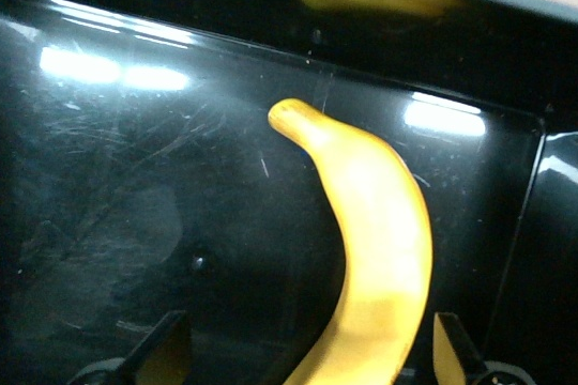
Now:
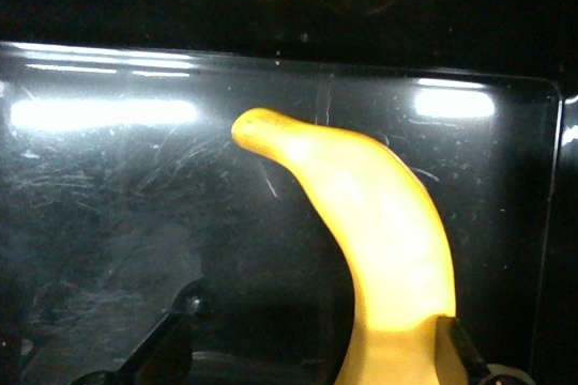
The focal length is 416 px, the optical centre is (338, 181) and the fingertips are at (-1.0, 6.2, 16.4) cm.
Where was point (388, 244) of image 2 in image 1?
[383, 235]
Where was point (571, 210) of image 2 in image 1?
[536, 229]
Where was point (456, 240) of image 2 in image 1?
[437, 240]
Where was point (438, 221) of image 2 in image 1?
[427, 223]
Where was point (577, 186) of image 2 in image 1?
[544, 210]
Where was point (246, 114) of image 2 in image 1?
[282, 102]
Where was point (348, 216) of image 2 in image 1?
[354, 205]
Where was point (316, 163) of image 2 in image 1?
[334, 154]
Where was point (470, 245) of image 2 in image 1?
[447, 246]
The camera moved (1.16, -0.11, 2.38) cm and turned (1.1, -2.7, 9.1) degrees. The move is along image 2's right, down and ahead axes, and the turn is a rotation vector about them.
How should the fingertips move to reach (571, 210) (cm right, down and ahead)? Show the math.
In image 1: (536, 229)
Lens distortion: small
Without the rotation = (536, 229) rotated by (-1.1, 2.7, -9.1) degrees = (567, 204)
Disparity in y = 204 - 210 = -6 px, too small to triangulate
Depth by eye ~ 16.6 cm
Right of the camera = (x - centre x) * depth / focal length = (571 - 338) * 16.6 / 416 = 9.3 cm
Down from the camera = (y - centre y) * depth / focal length = (210 - 181) * 16.6 / 416 = 1.2 cm
Offset = (right, down, depth) - fingertips = (9.3, 1.2, 16.6) - (-1.0, 6.2, 16.4) = (10.3, -5.0, 0.2) cm
Between the fingers? no
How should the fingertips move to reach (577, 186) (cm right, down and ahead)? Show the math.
In image 1: (544, 210)
Lens distortion: small
Without the rotation = (544, 210) rotated by (-1.1, 2.7, -9.1) degrees = (572, 183)
Disparity in x = 572 - 577 = -5 px, too small to triangulate
Depth by eye ~ 16.3 cm
Right of the camera = (x - centre x) * depth / focal length = (577 - 338) * 16.3 / 416 = 9.4 cm
Down from the camera = (y - centre y) * depth / focal length = (186 - 181) * 16.3 / 416 = 0.2 cm
Offset = (right, down, depth) - fingertips = (9.4, 0.2, 16.3) - (-1.0, 6.2, 16.4) = (10.4, -6.0, -0.1) cm
Between the fingers? no
